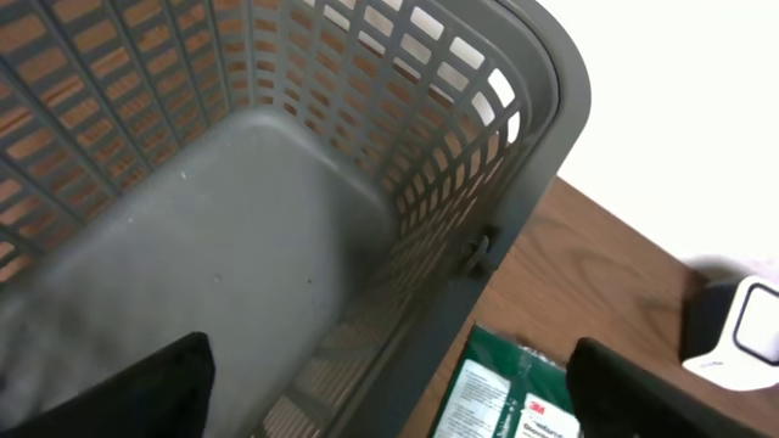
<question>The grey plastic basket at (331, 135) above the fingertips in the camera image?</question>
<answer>Yes.</answer>
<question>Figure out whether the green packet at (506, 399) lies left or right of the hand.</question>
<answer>Right, I think.</answer>
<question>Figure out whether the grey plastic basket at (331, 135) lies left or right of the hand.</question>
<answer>Left, I think.</answer>
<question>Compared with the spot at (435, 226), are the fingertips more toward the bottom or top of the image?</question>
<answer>The fingertips are closer to the bottom edge than the spot at (435, 226).</answer>
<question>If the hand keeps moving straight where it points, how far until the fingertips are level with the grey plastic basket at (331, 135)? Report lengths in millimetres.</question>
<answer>363 mm or so.</answer>
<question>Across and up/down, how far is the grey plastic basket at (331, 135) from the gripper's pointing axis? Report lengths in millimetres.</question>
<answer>The gripper should go 67 mm left and 37 mm down.</answer>
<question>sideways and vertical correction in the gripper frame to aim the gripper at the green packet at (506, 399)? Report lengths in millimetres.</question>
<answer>To line the gripper up with the green packet at (506, 399) in its own frame, it should move 117 mm right and 269 mm down.</answer>
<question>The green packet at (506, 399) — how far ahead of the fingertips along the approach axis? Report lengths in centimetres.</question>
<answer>Looks like 20.8 cm.</answer>
